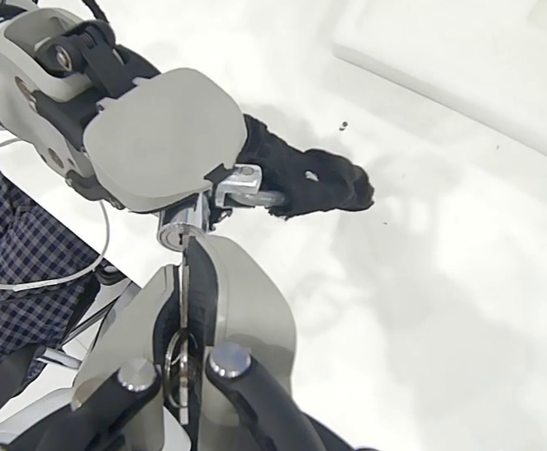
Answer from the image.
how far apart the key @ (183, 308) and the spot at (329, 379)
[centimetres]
37.7 centimetres.
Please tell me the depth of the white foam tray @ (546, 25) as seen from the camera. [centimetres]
35.8 centimetres.
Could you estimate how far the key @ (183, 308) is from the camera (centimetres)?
11.0 centimetres.
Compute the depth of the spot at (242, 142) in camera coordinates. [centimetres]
15.2 centimetres.
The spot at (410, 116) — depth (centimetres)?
41.3 centimetres.
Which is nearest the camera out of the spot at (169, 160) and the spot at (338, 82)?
The spot at (169, 160).
